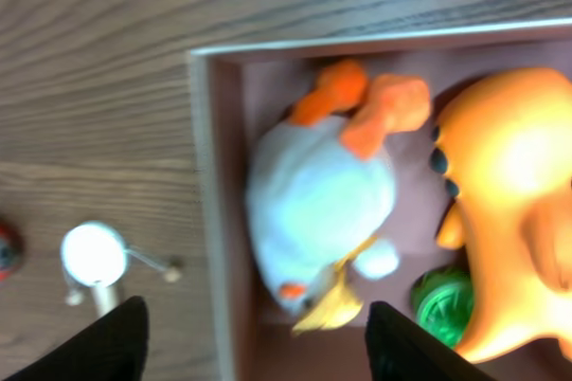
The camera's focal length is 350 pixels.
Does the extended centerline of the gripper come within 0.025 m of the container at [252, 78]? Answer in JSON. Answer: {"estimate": false}
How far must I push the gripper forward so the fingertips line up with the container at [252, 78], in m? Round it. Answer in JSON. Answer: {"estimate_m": 0.15}
